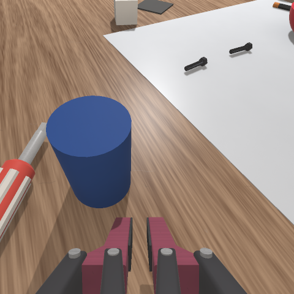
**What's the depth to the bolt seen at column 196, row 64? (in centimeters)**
It's roughly 26cm from the lens.

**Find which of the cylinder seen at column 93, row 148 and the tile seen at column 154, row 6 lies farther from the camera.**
The tile is the more distant one.

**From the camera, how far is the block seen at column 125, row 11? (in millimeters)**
322mm.

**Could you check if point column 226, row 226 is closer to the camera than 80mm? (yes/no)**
no

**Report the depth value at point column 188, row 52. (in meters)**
Depth: 0.29m.

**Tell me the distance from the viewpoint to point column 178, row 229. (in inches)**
It's 6in away.

